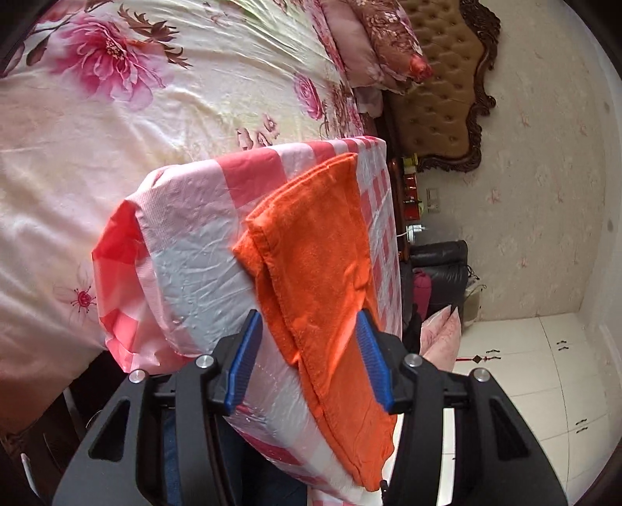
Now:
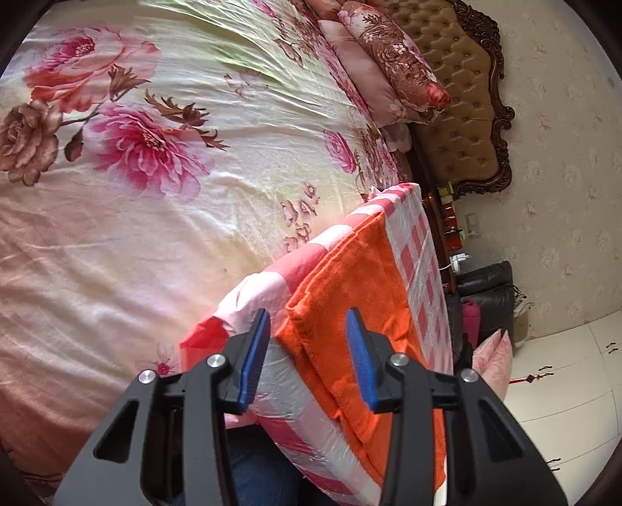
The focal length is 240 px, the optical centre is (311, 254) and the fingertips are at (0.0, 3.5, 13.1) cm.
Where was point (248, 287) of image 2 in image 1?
[175, 168]
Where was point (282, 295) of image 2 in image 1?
[216, 185]
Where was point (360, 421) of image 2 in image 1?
[320, 371]
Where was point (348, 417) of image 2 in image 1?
[308, 365]
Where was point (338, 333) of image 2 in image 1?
[300, 262]
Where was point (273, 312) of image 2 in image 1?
[200, 201]
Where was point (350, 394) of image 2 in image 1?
[312, 337]
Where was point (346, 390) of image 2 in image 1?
[308, 331]
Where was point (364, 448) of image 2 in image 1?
[321, 405]
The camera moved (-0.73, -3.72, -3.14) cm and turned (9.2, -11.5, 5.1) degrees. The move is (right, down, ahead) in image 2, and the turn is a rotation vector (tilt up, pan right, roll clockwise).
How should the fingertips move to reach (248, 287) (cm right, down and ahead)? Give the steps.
Match in image 1: (175, 168)
Lens distortion: too large to triangulate
Estimated depth ~ 13.6 cm
Right of the camera = (x - centre x) * depth / focal length = (248 - 311) * 13.6 / 240 = -3.6 cm
Down from the camera = (y - centre y) * depth / focal length = (287 - 254) * 13.6 / 240 = 1.9 cm
From the fingertips = (right, down, depth) - fingertips = (-3.6, 1.9, 13.6) - (0.0, 3.5, 13.1) = (-3.6, -1.6, 0.5) cm
Would the fingertips close on that exact spot? maybe
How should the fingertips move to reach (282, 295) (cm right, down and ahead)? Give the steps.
Match in image 1: (216, 185)
Lens distortion: too large to triangulate
Estimated depth ~ 14.5 cm
Right of the camera = (x - centre x) * depth / focal length = (282 - 311) * 14.5 / 240 = -1.8 cm
Down from the camera = (y - centre y) * depth / focal length = (295 - 254) * 14.5 / 240 = 2.5 cm
From the fingertips = (right, down, depth) - fingertips = (-1.8, 2.5, 14.5) - (0.0, 3.5, 13.1) = (-1.8, -1.0, 1.4) cm
Would the fingertips close on that exact spot? no
